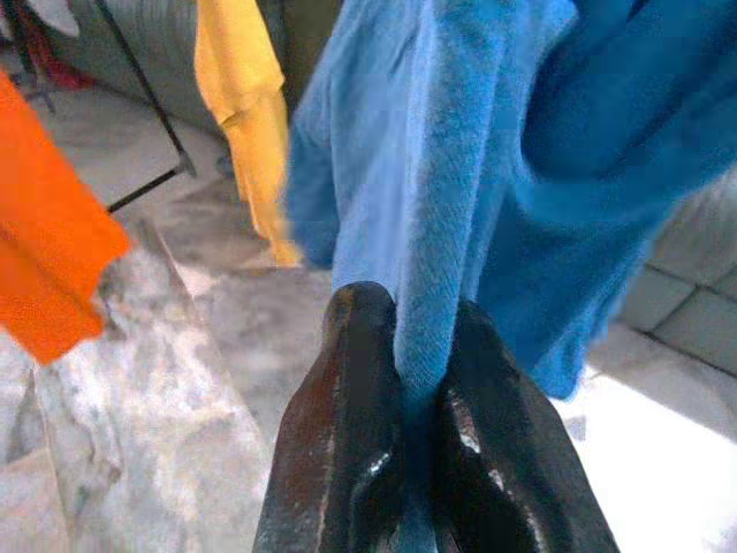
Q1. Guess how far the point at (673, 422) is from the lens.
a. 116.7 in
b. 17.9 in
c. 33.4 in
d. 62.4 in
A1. c. 33.4 in

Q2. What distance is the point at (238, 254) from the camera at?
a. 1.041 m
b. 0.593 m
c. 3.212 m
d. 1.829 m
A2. a. 1.041 m

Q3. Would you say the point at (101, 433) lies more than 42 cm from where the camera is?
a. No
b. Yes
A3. b. Yes

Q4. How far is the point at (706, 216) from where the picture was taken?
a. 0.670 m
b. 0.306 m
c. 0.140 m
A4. a. 0.670 m

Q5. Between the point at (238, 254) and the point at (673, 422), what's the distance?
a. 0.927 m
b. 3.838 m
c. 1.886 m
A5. a. 0.927 m

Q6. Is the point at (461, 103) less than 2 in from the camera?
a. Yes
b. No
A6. b. No

